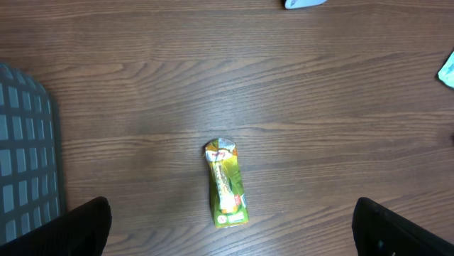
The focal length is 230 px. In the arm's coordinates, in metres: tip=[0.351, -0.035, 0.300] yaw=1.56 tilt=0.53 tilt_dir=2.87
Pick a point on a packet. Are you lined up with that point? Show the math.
Packet: at (228, 200)
Going straight down, the gripper lands at: (200, 157)
Error right in the image ~ 0.042 m
Error up in the image ~ -0.063 m
Image right, in the arm's axes = (cos(yaw), sin(yaw)) = (cos(1.56), sin(1.56)) = (0.011, 1.000)
Image up, in the arm's axes = (-sin(yaw), cos(yaw)) = (-1.000, 0.011)
Move = error right * image right + error up * image up = 0.042 * (0.011, 1.000) + (-0.063) * (-1.000, 0.011) = (0.063, 0.041) m
Goal = tip + move = (0.351, -0.035) + (0.063, 0.041) = (0.414, 0.006) m
Distance to move = sqrt(0.063**2 + 0.041**2) = 0.075 m
Lined up (within 0.02 m)? 0.075 >= 0.02, so no
